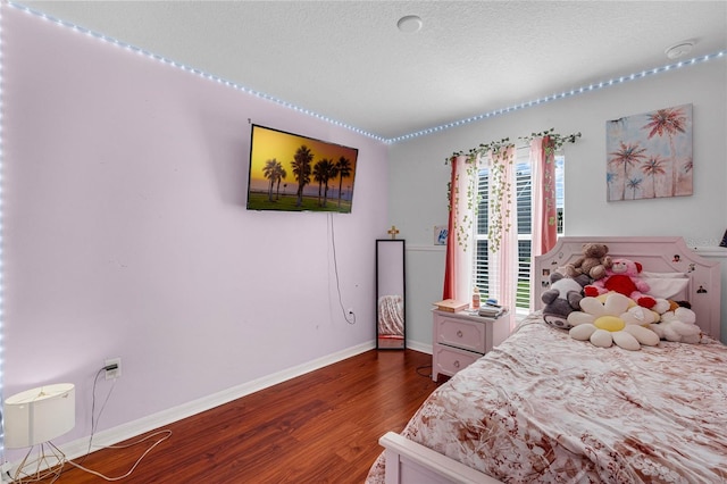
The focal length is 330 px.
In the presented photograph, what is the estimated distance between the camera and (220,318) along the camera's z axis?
8.66ft

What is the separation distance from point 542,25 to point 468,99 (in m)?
1.03

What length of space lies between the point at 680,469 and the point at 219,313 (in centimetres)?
266

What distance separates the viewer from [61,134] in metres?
1.92

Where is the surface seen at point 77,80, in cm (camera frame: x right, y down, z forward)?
(-172, -98, 197)

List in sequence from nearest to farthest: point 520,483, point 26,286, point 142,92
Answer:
1. point 520,483
2. point 26,286
3. point 142,92

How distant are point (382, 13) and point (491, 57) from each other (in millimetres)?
879

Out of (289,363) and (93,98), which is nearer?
(93,98)

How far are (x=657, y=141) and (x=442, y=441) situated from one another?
268 centimetres

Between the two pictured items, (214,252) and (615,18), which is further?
(214,252)

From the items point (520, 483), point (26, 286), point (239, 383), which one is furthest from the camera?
point (239, 383)

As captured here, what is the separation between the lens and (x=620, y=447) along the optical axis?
96 cm

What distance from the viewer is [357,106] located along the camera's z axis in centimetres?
309

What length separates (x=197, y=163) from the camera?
8.20 ft

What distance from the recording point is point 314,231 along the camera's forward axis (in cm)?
332

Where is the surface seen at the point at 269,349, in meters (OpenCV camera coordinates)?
(-0.85, 0.97, 2.96)

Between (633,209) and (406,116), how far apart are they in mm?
2104

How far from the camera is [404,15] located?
1.83 m

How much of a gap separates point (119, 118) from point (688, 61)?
3.91 meters

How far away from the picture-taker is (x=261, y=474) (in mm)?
1832

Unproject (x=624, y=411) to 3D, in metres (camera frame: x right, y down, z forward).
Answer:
(0.91, 0.59, 1.14)

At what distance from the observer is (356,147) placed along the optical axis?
3.75m
